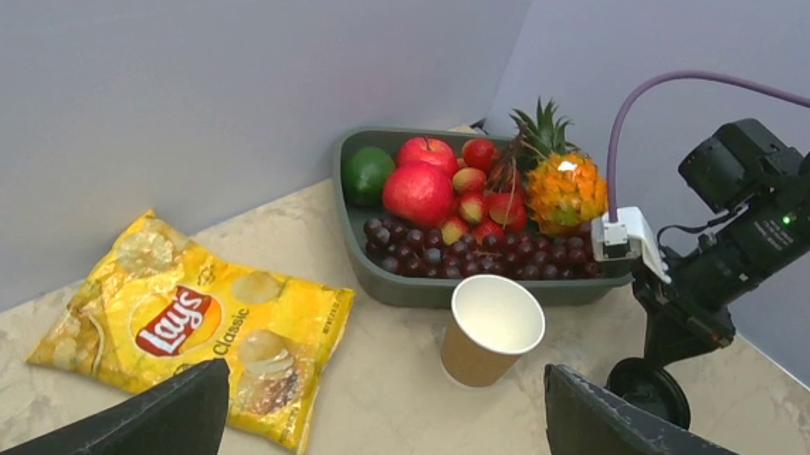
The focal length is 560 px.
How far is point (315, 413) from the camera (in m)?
0.497
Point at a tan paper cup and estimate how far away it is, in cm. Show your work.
Position in the image: (495, 326)
Opposite edges: (445, 367), (524, 288)
Size in the image = √((524 − 445)² + (367 − 288)²) = 112 px
Real size ≈ 10.7 cm
Depth = focal length × real size ÷ size in the image = 560 × 10.7 ÷ 112 = 53.5 cm
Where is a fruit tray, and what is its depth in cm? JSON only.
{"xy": [397, 291], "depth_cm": 55.4}
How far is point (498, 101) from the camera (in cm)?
87.7
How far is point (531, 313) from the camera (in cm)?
51.3
